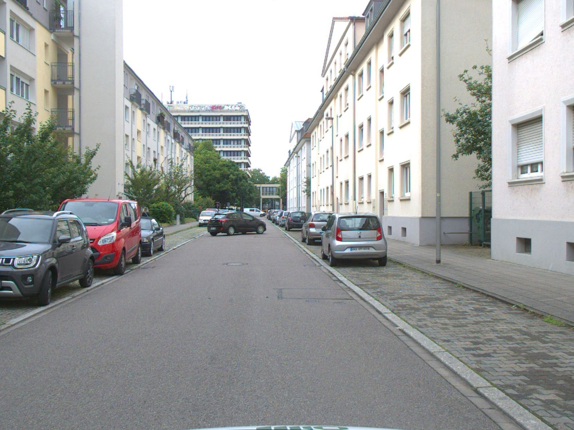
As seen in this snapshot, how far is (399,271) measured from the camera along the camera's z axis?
14876 mm

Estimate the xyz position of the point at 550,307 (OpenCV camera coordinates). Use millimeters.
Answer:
(3985, 1332, 8874)

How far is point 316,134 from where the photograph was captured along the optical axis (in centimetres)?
6144

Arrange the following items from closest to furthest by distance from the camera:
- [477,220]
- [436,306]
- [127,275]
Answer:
[436,306], [127,275], [477,220]

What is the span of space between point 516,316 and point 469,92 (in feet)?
51.8

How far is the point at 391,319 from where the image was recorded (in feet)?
27.6

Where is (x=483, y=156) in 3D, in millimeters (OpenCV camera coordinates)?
(6142, -1752, 18277)

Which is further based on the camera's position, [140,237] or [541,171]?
[140,237]

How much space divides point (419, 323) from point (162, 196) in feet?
174

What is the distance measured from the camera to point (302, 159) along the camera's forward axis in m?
79.4

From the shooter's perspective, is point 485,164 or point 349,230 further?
point 485,164

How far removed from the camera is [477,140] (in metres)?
19.3

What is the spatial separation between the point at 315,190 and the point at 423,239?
132ft

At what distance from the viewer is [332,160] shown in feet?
155

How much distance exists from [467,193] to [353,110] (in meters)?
16.0

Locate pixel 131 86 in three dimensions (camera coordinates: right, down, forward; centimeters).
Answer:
(-1683, -1321, 6213)

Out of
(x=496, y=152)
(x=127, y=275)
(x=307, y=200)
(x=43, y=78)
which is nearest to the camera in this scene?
(x=127, y=275)

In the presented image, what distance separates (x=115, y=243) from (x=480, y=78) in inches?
611

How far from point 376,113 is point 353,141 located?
6305 mm

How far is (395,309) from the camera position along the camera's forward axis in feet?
30.1

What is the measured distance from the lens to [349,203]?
38922 mm

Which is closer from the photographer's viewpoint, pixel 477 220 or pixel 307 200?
pixel 477 220

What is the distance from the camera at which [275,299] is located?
1032 centimetres
